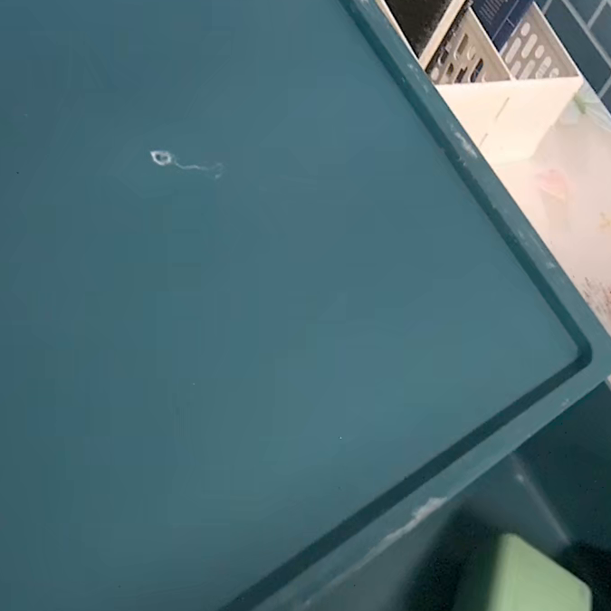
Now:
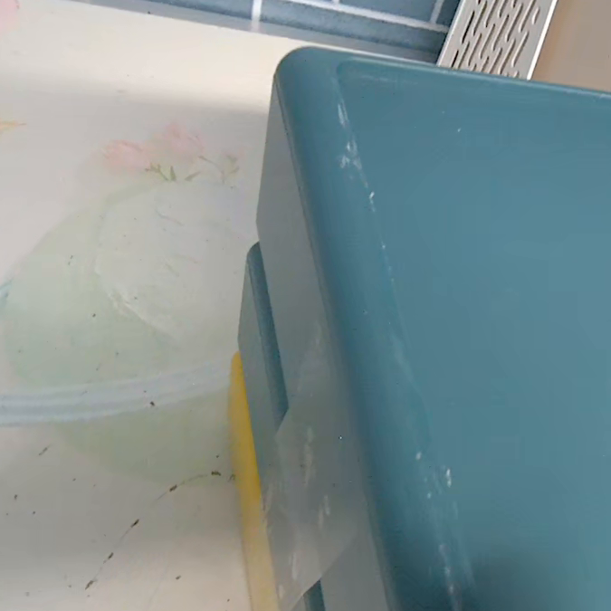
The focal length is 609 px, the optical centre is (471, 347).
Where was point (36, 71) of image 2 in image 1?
out of view
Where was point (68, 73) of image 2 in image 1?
out of view
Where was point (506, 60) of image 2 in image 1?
out of view
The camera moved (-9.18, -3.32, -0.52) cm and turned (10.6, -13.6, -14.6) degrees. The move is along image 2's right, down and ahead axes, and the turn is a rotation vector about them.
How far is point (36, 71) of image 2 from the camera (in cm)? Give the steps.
Same point in image 1: out of view, so can't triangulate
Depth ≈ 39.6 cm
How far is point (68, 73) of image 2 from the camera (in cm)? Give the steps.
Same point in image 1: out of view, so can't triangulate
Depth ≈ 40.5 cm
